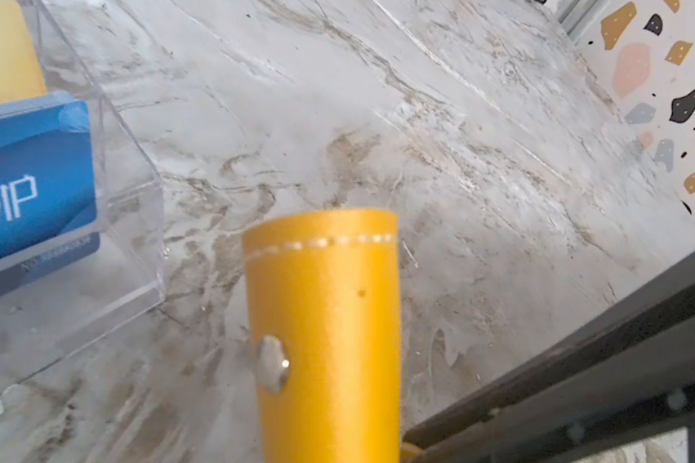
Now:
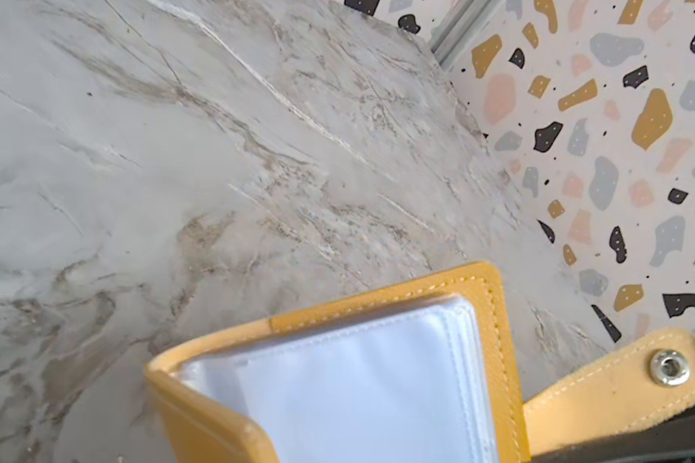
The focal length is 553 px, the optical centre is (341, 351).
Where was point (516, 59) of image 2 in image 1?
[652, 26]
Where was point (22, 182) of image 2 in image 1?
[193, 80]
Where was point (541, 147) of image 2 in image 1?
[678, 117]
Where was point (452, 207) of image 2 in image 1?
[587, 164]
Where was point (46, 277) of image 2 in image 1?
[214, 163]
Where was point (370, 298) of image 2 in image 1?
moved
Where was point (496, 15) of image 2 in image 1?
out of view
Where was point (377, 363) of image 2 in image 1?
moved
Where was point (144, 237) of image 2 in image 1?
[299, 144]
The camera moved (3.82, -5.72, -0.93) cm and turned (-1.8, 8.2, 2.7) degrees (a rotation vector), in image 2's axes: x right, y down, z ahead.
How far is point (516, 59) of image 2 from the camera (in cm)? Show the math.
In image 1: (652, 26)
Lens distortion: small, but non-square pixels can throw off triangulation
Depth ≈ 76.3 cm
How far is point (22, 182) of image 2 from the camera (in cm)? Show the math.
In image 1: (193, 80)
Lens distortion: small, but non-square pixels can throw off triangulation
Depth ≈ 28.5 cm
